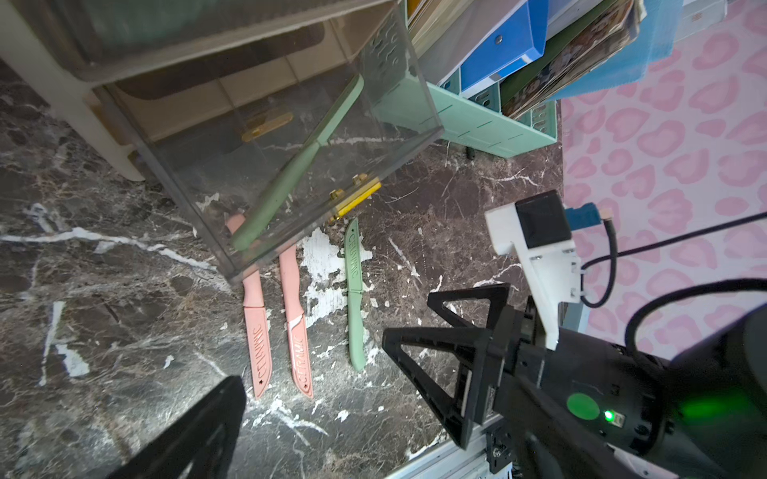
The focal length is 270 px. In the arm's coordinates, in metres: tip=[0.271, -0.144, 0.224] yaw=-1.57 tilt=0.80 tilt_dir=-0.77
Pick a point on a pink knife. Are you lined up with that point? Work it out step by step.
Pink knife: pixel (257, 326)
Going straight down, the gripper lands at: (252, 308)
Error right in the picture ≈ 0.004 m
Error up in the picture ≈ -0.018 m
Picture right, in the arm's axes = (cos(yaw), sin(yaw)) = (cos(-1.57), sin(-1.57)) = (0.001, -1.000)
Picture up, in the arm's axes = (-sin(yaw), cos(yaw)) = (1.000, 0.001)
Move = error right × picture right + error up × picture up = 0.004 × (0.001, -1.000) + (-0.018) × (1.000, 0.001) = (-0.018, -0.004) m
Goal = tip + move = (0.271, -0.144) + (-0.018, -0.004) = (0.253, -0.148) m
Distance to move = √((-0.018)² + (-0.004)²) = 0.018 m
Lined up (within 0.02 m)? 0.018 < 0.02, so yes
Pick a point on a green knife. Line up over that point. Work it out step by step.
Green knife: pixel (352, 232)
Going straight down, the gripper lands at: (252, 308)
Error right in the picture ≈ 0.110 m
Error up in the picture ≈ 0.075 m
Picture right, in the arm's axes = (cos(yaw), sin(yaw)) = (cos(-1.57), sin(-1.57)) = (0.001, -1.000)
Picture up, in the arm's axes = (-sin(yaw), cos(yaw)) = (1.000, 0.001)
Move = error right × picture right + error up × picture up = 0.110 × (0.001, -1.000) + 0.075 × (1.000, 0.001) = (0.075, -0.110) m
Goal = tip + move = (0.271, -0.144) + (0.075, -0.110) = (0.346, -0.254) m
Distance to move = √(0.075² + (-0.110)²) = 0.133 m
Lined up before moving (within 0.02 m)? 0.133 ≥ 0.02, so no
